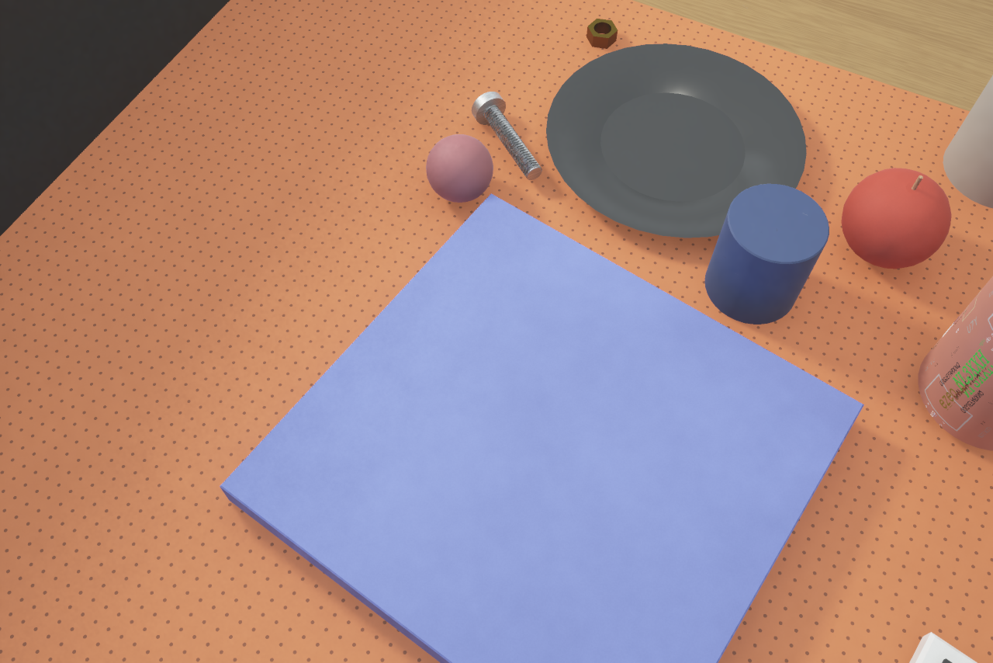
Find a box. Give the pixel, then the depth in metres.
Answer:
[547,459], 0.478 metres

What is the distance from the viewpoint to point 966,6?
5.690 ft

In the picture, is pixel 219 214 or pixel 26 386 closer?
pixel 26 386

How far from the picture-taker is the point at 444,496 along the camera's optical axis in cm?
46.7

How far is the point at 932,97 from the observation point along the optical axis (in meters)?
1.611

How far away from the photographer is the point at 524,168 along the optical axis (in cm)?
58.9

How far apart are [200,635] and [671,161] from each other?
1.325 feet

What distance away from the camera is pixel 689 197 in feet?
1.938

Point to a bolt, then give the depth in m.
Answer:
[510, 140], 0.599 m

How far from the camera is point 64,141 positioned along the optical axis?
0.714 meters

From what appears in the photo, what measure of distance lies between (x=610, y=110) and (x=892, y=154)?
19.3 centimetres

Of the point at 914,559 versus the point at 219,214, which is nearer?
the point at 914,559

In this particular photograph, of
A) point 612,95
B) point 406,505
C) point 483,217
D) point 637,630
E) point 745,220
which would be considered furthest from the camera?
point 612,95

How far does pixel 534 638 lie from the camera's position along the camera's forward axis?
43.1 cm

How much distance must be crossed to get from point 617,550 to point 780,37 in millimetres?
1472

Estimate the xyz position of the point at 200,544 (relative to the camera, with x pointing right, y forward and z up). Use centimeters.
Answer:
(-15.4, 47.5, -11.1)

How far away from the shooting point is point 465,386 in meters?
0.499

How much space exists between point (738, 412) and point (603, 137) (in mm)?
223

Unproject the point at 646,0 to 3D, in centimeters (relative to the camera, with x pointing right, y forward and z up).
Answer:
(28.6, 173.7, 63.1)
